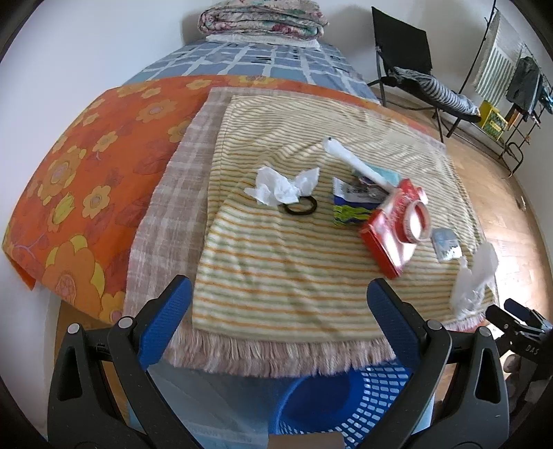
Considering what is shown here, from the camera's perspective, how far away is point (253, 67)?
0.641m

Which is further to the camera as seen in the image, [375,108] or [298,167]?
[375,108]

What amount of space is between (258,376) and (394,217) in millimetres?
241

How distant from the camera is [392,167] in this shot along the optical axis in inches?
13.85

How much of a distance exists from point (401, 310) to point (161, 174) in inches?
13.07

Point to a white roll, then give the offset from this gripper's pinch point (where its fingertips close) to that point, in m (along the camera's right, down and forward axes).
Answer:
(356,162), offset (0.108, -0.111, 0.142)

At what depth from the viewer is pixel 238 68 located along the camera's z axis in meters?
0.617

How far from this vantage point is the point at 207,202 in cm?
25.9

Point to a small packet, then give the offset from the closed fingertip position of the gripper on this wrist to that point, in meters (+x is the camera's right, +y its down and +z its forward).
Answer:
(446, 244), offset (0.287, 0.009, 0.146)

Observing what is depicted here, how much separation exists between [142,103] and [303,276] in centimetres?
55.4

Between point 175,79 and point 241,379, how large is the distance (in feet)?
2.377

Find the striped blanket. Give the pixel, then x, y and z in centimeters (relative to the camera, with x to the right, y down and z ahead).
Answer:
(310, 276), at (3.7, 6.4, 22.7)

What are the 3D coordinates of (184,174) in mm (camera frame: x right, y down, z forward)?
(-134, -63, 283)

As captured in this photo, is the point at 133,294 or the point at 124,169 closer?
the point at 133,294

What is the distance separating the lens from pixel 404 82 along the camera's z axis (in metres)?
0.750

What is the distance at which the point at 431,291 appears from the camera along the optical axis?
233 millimetres

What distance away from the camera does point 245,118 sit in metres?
0.358

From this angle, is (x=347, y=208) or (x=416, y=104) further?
(x=416, y=104)

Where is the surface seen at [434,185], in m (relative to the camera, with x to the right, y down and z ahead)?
(0.332, -0.069, 0.356)

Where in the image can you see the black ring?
[300,207]

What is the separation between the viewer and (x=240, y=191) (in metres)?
0.260
